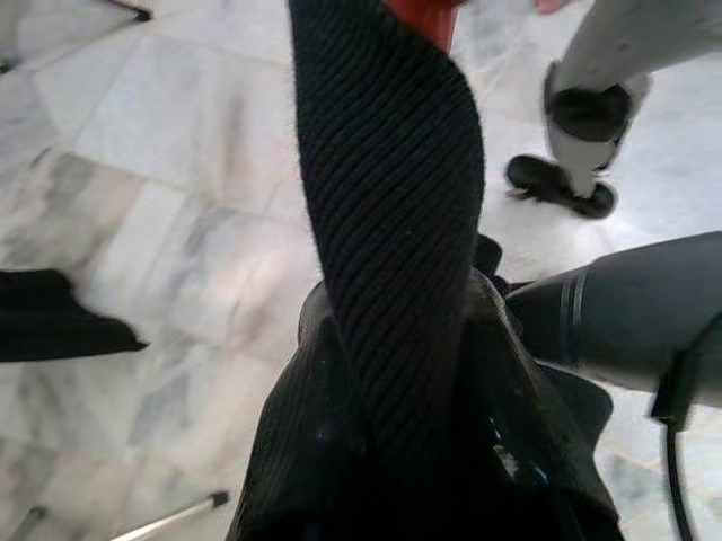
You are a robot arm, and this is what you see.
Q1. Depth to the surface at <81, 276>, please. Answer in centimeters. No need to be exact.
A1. 103

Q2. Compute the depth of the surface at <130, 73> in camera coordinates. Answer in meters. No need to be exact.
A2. 1.04

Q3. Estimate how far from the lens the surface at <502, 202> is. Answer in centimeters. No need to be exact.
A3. 83

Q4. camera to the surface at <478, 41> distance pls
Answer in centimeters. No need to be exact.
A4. 90

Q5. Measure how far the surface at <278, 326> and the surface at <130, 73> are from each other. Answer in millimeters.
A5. 679

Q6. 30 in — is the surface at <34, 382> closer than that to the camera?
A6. No.

